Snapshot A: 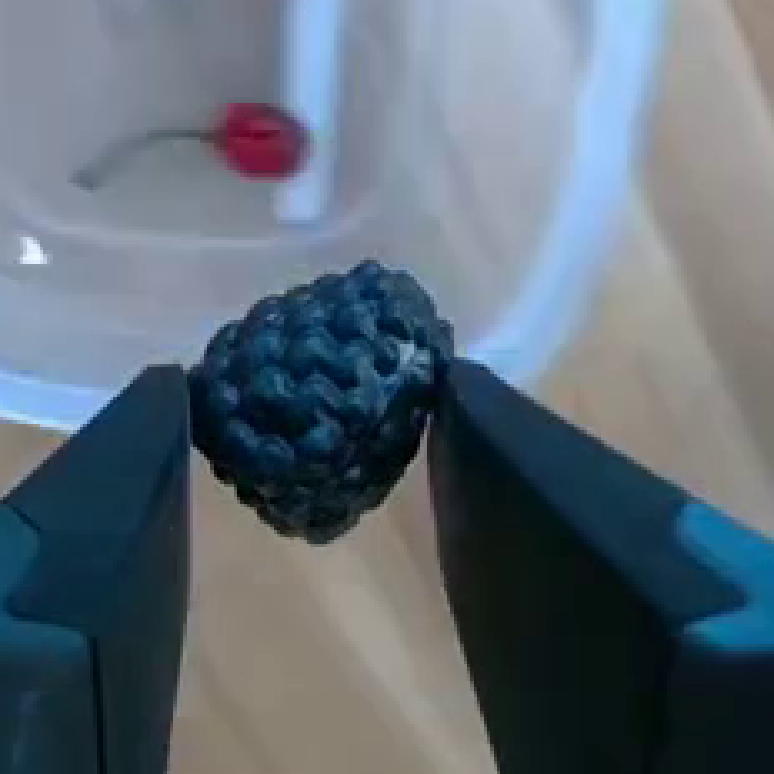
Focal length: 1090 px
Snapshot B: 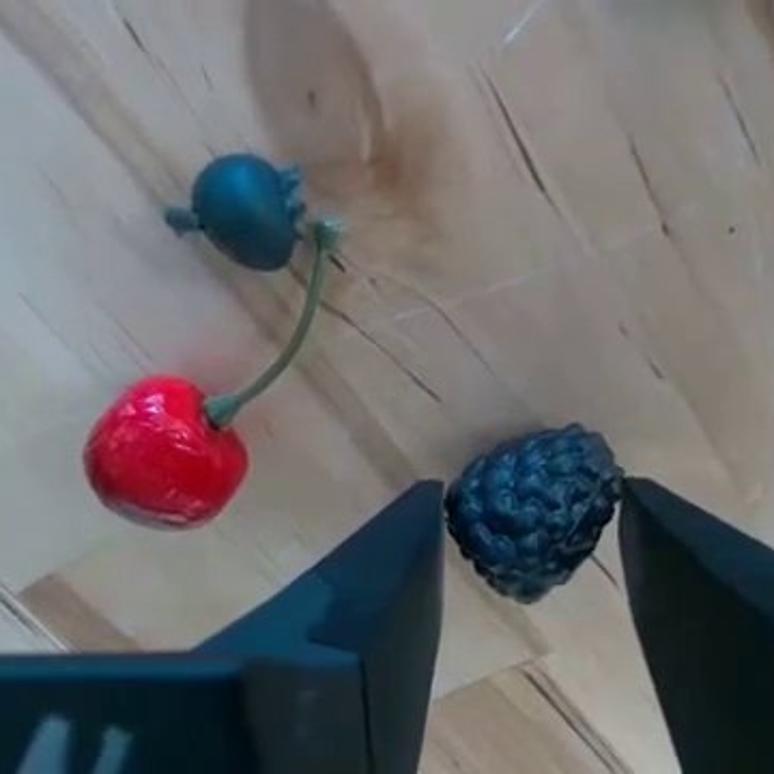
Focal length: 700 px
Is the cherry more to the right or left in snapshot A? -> Left
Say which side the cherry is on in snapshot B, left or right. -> Left
